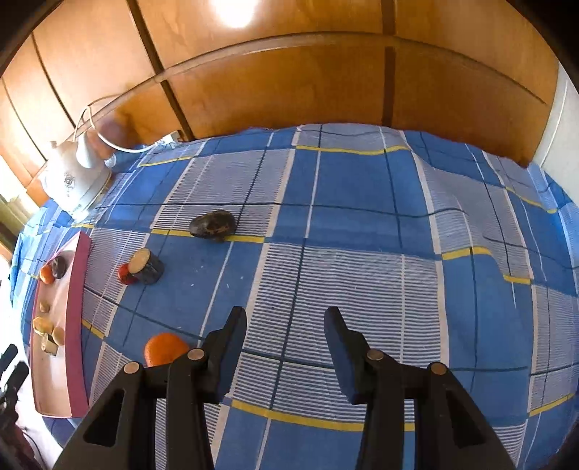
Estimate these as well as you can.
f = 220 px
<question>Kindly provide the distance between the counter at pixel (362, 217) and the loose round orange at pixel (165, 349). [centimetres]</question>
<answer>Best guess: 22.0 centimeters.</answer>
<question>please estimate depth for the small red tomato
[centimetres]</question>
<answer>Close to 20.9 centimeters.</answer>
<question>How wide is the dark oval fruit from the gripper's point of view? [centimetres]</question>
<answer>It measures about 2.9 centimeters.</answer>
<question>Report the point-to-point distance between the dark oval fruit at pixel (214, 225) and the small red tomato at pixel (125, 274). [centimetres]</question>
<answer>approx 12.7 centimeters</answer>
